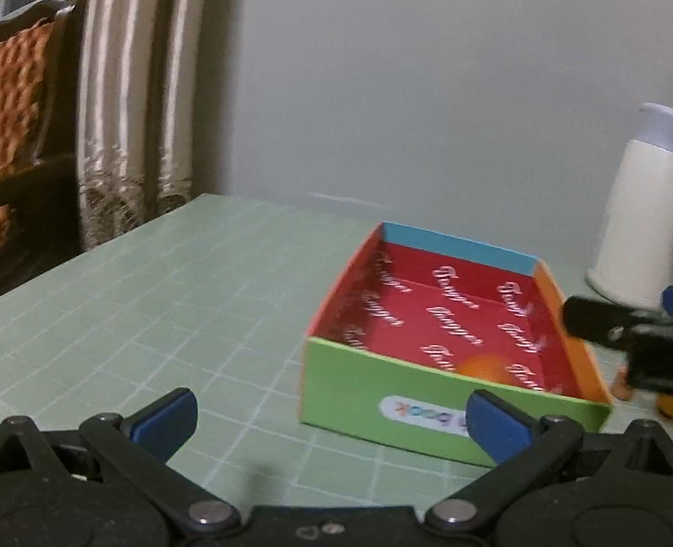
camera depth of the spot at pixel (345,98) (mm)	604
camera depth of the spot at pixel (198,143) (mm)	693
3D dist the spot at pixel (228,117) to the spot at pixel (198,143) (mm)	78
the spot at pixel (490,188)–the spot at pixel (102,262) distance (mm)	534
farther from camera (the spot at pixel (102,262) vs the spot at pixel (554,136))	spot at pixel (554,136)
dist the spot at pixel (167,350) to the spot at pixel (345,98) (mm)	486
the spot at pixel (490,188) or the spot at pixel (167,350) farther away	spot at pixel (490,188)
